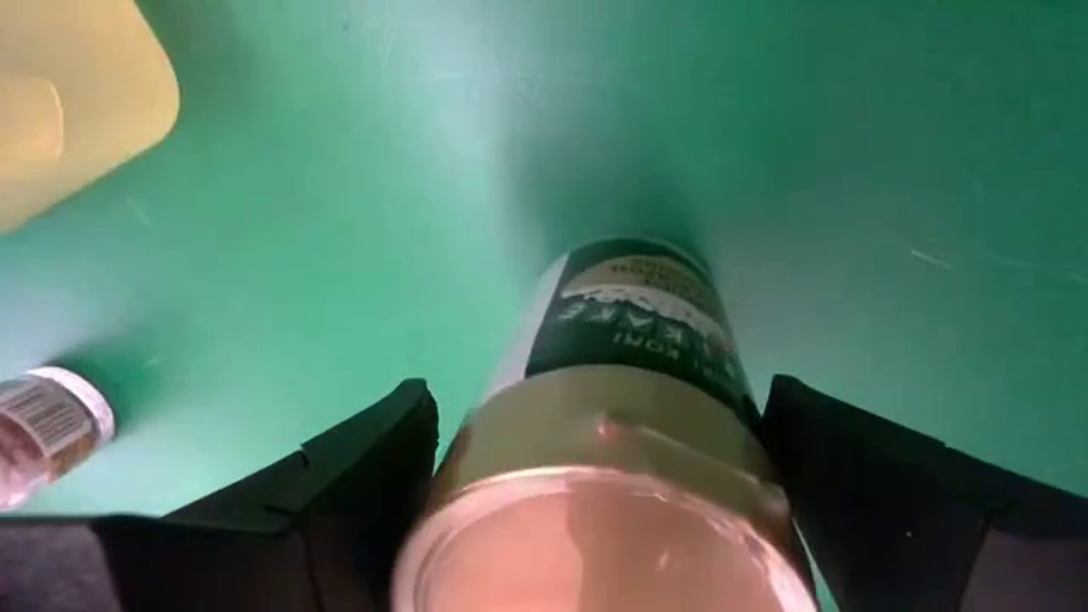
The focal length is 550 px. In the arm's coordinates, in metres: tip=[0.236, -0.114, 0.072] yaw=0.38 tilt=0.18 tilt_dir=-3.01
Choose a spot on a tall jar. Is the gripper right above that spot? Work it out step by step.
Tall jar: pixel (614, 444)
Going straight down, the gripper lands at: (600, 408)
Gap right in the image: about 0.004 m
Gap up in the image: about 0.013 m (as if seen from straight overhead; perspective puts the point's pixel below the landing spot)
Image right, in the arm's axes = (cos(yaw), sin(yaw)) = (cos(0.38), sin(0.38)) = (0.929, 0.371)
Image up, in the arm's axes = (-sin(yaw), cos(yaw)) = (-0.371, 0.929)
Move = gap right * image right + gap up * image up = 0.004 * (0.929, 0.371) + 0.013 * (-0.371, 0.929) = (-0.001, 0.014) m
Goal = tip + move = (0.236, -0.114) + (-0.001, 0.014) = (0.235, -0.100) m
Distance to move = sqrt((-0.001)^2 + 0.014^2) = 0.014 m
Lined up (within 0.02 m)? 0.014 < 0.02, so yes
